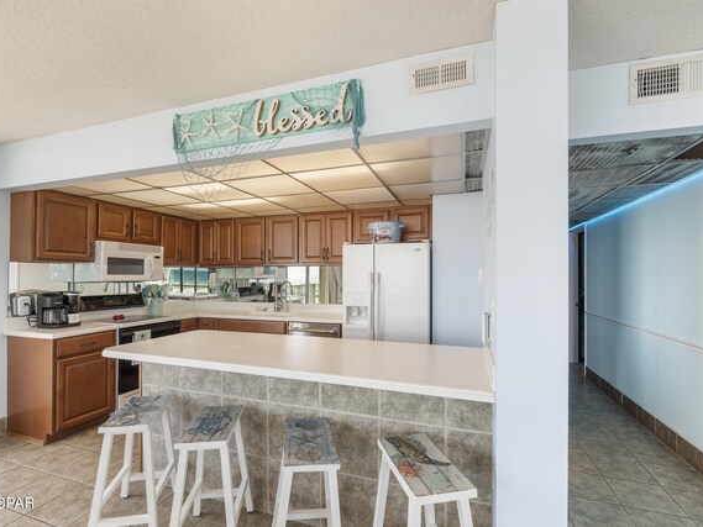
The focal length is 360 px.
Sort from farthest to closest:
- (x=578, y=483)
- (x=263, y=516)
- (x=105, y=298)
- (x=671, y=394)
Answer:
1. (x=105, y=298)
2. (x=671, y=394)
3. (x=578, y=483)
4. (x=263, y=516)

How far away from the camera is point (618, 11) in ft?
4.45

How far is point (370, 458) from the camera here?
1.77 meters

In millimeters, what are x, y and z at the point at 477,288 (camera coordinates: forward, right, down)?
(3378, 1153, 226)

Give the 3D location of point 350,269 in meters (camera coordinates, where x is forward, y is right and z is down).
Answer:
(3.58, -0.02, 0.06)

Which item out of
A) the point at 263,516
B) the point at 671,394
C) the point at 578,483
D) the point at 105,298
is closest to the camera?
the point at 263,516

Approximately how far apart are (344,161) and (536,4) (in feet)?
4.36

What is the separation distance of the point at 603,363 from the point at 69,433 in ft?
17.8

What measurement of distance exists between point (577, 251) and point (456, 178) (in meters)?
3.60

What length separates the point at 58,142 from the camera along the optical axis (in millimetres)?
2476

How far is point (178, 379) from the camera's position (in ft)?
7.00

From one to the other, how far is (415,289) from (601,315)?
2.64 m

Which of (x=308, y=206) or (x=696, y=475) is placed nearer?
(x=696, y=475)

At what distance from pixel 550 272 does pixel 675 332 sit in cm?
245

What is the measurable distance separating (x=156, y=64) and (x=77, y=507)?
2.37 m

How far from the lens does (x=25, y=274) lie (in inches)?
120

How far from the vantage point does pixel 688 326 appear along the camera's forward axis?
2702 mm

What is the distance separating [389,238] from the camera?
3583 millimetres

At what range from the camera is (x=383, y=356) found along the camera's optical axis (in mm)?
1973

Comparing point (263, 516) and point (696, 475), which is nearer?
point (263, 516)

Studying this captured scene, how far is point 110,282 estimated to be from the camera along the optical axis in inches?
138

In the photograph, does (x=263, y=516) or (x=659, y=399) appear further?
(x=659, y=399)

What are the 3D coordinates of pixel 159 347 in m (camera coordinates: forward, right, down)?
(2.07, -1.11, 0.49)
